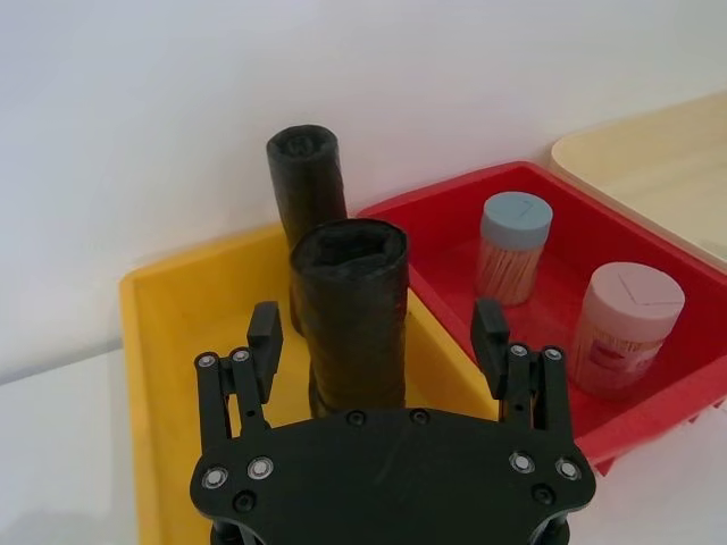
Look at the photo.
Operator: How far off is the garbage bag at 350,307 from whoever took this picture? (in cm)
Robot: 17.3 centimetres
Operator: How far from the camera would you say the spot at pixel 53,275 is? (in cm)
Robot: 33.4 centimetres
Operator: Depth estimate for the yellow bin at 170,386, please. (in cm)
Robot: 31.8 centimetres
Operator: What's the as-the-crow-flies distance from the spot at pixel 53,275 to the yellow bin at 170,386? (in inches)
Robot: 4.9 inches
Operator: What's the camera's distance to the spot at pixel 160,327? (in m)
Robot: 0.353 metres
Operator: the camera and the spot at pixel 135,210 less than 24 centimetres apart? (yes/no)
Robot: no
